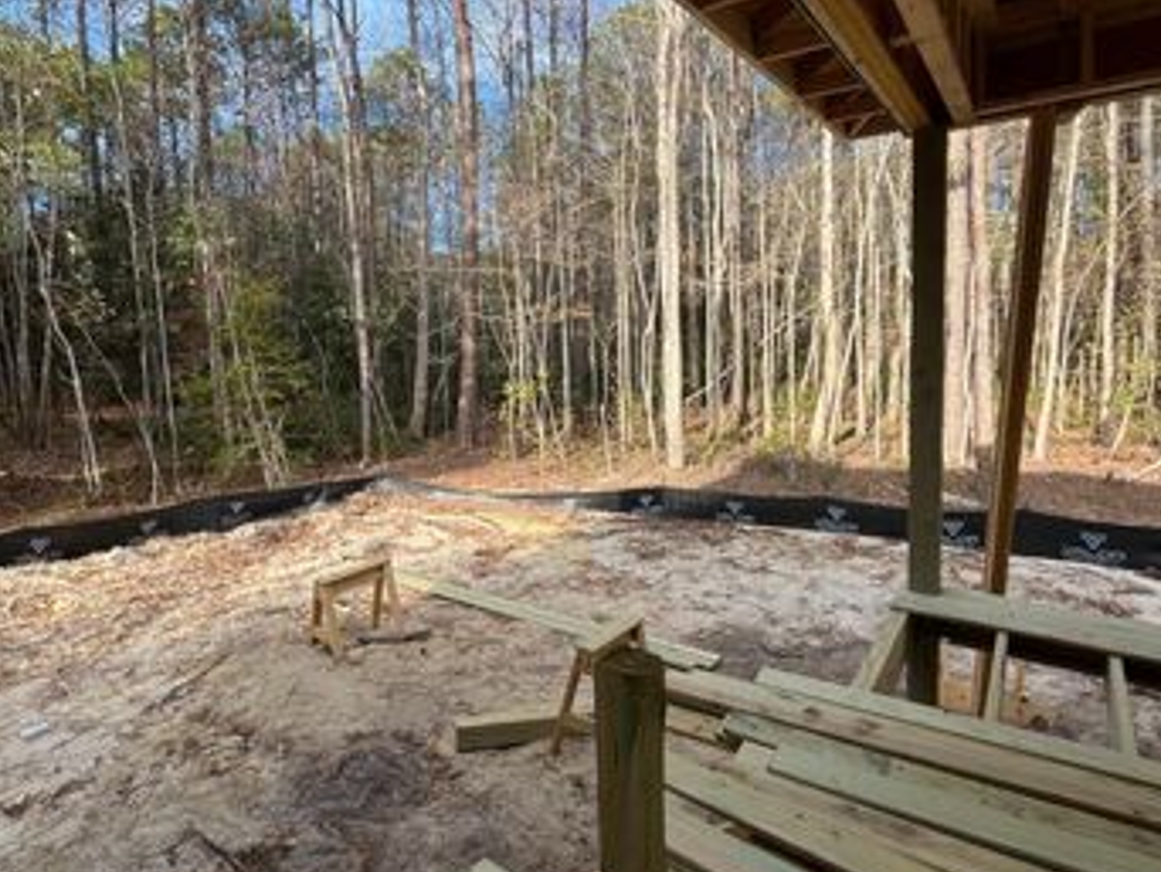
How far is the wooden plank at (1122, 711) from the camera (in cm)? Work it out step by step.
Opposite edges: (1113, 655), (1124, 753)
Actual span ≈ 29.6 cm
Span in the image = sqrt((1124 - 1113)^2 + (753 - 655)^2) = 99 px
Focal length ≈ 720 px
Distance from the camera = focal length * actual span / span in the image = 720 * 29.6 / 99 = 215.3 cm
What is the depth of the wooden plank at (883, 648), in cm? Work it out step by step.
Opposite edges: (905, 614), (868, 691)
Actual span ≈ 30.1 cm
Span in the image = sqrt((905 - 868)^2 + (691 - 614)^2) = 85 px
Distance from the camera = focal length * actual span / span in the image = 720 * 30.1 / 85 = 255.0 cm
